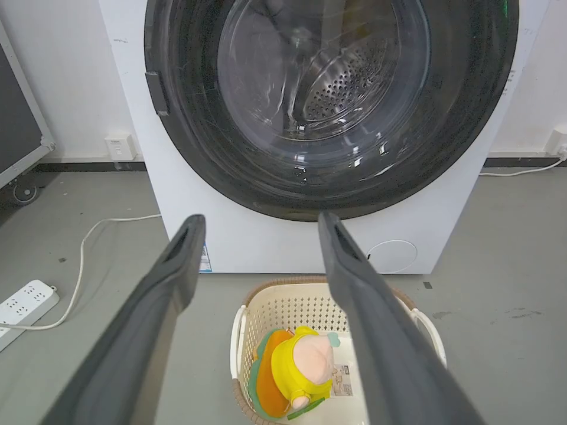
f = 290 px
* **lens-to-point (172, 167) distance (mm):** 514
* **measured depth of point (272, 207) (mm):** 521
* **point (81, 156) distance to camera (mm):** 1131
